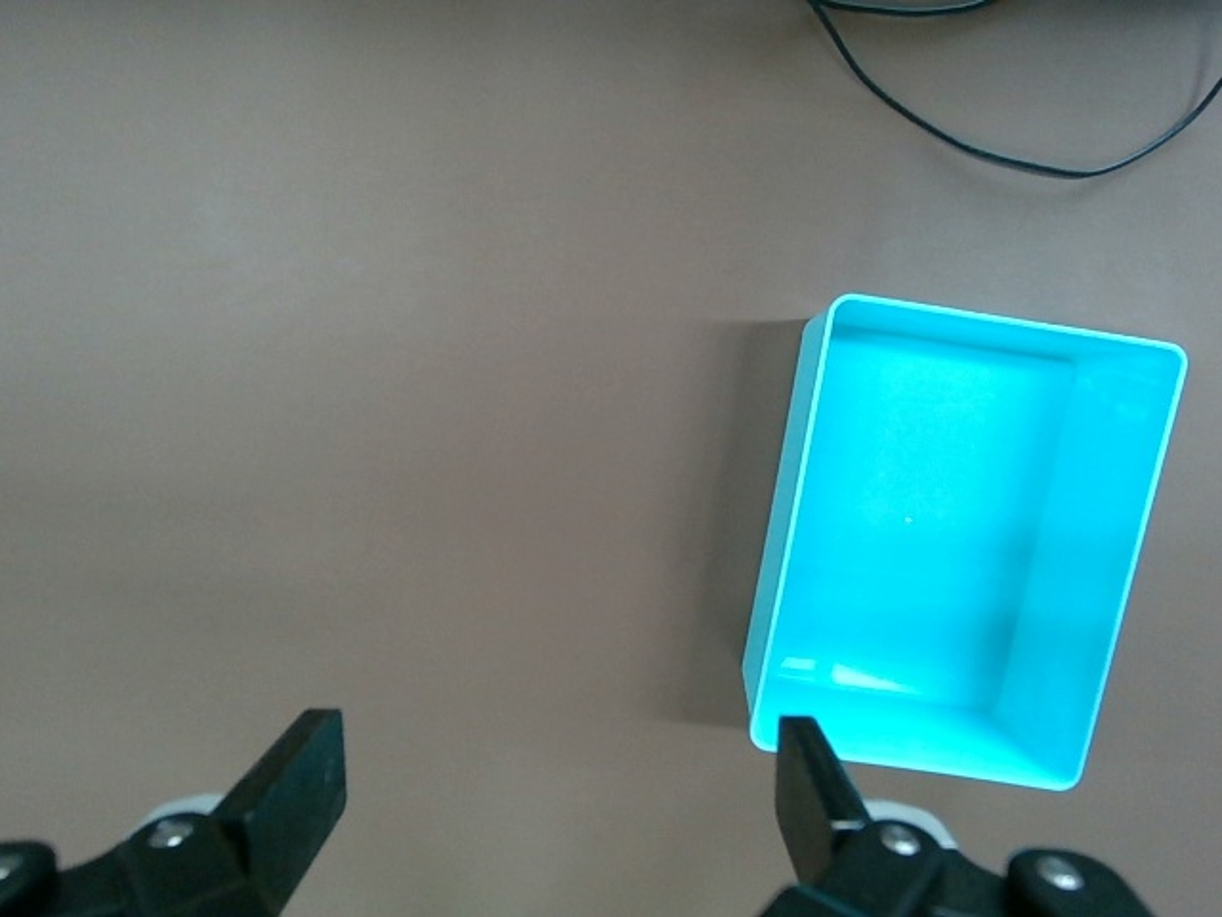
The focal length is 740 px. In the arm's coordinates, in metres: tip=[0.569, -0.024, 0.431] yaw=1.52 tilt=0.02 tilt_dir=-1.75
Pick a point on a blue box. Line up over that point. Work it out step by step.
Blue box: pixel (774, 575)
Where the gripper would land: (606, 474)
Gap right in the image: about 0.120 m
Gap up in the image: about -0.064 m
Image right, in the arm's axes = (cos(yaw), sin(yaw)) = (cos(1.52), sin(1.52)) = (0.051, 0.999)
Image up, in the arm's axes = (-sin(yaw), cos(yaw)) = (-0.999, 0.051)
Move = gap right * image right + gap up * image up = 0.120 * (0.051, 0.999) + (-0.064) * (-0.999, 0.051) = (0.070, 0.117) m
New position = tip + move = (0.569, -0.024) + (0.070, 0.117) = (0.639, 0.093) m
Length of the move = sqrt(0.070^2 + 0.117^2) = 0.136 m
Already lined up (within 0.02 m)? 0.136 >= 0.02, so no
